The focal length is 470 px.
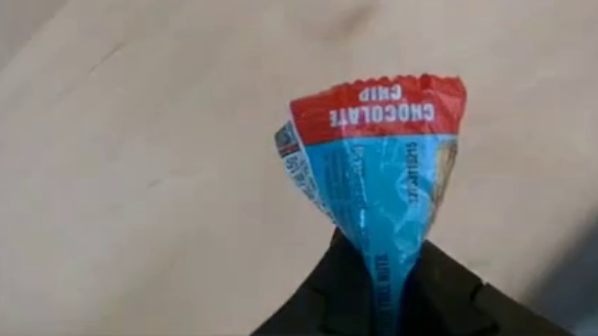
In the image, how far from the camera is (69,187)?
18.3cm

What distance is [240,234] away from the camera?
20.0 centimetres

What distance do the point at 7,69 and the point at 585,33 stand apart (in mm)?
227

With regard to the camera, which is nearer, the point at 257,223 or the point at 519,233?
the point at 257,223

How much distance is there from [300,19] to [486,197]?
0.119 meters

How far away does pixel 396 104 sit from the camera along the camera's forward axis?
0.264ft

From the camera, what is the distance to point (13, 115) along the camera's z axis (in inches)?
6.72

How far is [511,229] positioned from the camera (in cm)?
22.1

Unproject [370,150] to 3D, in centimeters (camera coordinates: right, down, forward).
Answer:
(1.3, -0.3, 8.0)

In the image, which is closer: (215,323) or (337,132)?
(337,132)

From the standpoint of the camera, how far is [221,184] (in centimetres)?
19.1

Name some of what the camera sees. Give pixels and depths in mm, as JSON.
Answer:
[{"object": "blue granola bar", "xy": [375, 168], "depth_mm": 80}]

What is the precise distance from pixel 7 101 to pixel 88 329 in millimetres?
100

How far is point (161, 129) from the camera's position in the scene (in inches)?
7.09

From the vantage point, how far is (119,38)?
6.56 inches

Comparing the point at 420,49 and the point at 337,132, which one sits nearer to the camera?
the point at 337,132

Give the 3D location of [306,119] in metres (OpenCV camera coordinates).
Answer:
(0.002, -0.009, 0.088)

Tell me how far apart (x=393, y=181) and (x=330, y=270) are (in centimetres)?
1.9
